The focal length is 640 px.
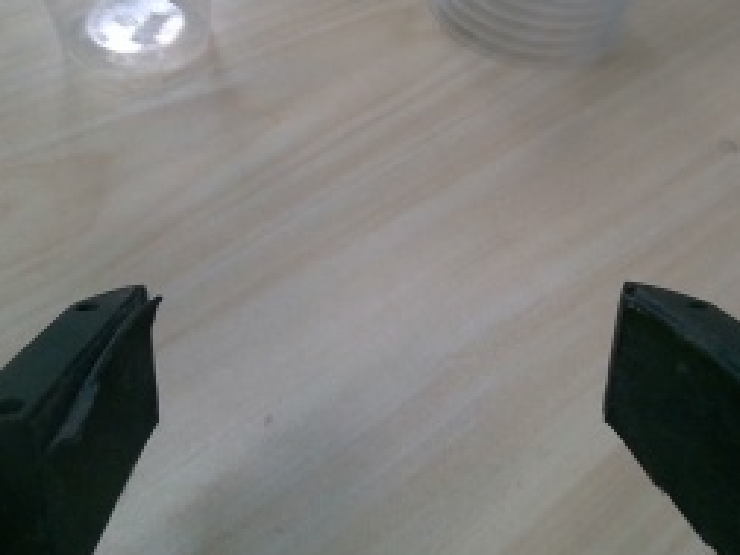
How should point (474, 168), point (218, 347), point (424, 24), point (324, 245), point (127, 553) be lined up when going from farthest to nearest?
point (424, 24) > point (474, 168) > point (324, 245) > point (218, 347) > point (127, 553)

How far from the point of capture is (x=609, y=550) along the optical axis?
0.14 metres

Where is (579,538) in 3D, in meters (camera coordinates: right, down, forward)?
(0.046, 0.058, 0.144)

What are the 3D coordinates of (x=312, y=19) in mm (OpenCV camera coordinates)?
(-21, -92, 226)

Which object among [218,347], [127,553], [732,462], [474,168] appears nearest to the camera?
[732,462]

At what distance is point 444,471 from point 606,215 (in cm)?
9.5

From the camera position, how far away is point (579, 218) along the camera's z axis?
0.19 metres

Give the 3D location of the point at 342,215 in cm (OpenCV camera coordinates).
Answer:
(-0.8, -1.8, 18.2)

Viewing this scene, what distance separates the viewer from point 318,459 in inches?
5.70

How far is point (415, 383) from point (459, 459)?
0.02 meters

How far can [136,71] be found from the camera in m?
0.20

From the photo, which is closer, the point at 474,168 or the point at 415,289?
the point at 415,289

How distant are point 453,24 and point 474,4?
0.042ft

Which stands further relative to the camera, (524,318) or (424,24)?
(424,24)

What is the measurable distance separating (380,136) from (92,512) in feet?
0.49

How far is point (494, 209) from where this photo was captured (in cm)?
19.1

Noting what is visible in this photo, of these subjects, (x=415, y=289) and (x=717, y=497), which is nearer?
(x=717, y=497)

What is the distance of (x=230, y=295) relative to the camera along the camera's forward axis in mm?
164

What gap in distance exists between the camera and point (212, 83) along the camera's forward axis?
7.98 inches

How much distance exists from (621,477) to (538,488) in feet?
0.07

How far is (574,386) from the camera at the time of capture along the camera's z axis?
16.4 centimetres

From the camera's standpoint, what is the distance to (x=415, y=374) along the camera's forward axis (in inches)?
6.28

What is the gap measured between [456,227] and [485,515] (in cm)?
7.9
